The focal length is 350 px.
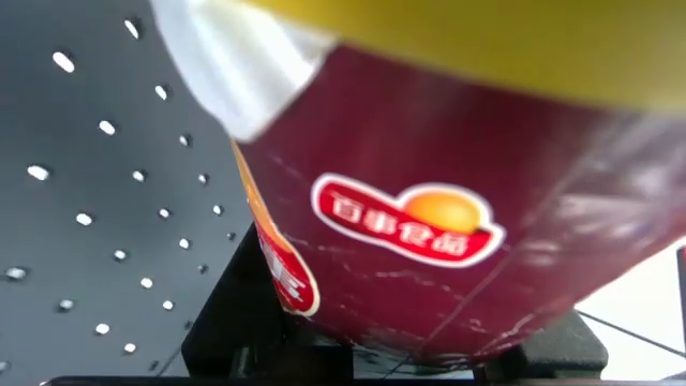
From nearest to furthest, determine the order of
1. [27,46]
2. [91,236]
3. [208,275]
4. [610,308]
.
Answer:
1. [27,46]
2. [91,236]
3. [208,275]
4. [610,308]

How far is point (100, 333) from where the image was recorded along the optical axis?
14.2 cm

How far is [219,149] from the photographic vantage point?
0.17 metres

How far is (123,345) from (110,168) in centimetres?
8.3

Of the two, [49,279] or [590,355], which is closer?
[590,355]

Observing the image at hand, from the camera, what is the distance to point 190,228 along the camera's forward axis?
16.8 cm

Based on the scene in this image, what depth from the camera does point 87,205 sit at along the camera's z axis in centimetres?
12.0

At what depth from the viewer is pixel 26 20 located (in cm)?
9.0

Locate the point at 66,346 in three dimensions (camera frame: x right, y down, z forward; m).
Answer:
(-0.103, 0.056, 0.131)

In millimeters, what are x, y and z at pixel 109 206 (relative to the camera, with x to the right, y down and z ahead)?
(-85, 4, 128)

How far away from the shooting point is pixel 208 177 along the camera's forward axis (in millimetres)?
168

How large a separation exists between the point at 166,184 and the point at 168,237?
26 millimetres

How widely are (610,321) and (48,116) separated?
35.2 centimetres

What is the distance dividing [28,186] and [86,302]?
0.172ft

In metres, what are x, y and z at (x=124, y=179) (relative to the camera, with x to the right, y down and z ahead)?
(-0.081, -0.006, 0.130)

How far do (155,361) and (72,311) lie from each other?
0.07 metres

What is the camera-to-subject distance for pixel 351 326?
0.06 m

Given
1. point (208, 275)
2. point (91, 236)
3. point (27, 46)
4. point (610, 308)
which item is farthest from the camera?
point (610, 308)

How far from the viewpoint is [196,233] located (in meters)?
0.17

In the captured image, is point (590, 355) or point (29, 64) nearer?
point (590, 355)

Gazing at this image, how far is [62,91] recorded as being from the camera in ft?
0.34

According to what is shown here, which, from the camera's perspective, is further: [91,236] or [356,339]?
[91,236]

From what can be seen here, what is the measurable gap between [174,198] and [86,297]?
4.9 centimetres
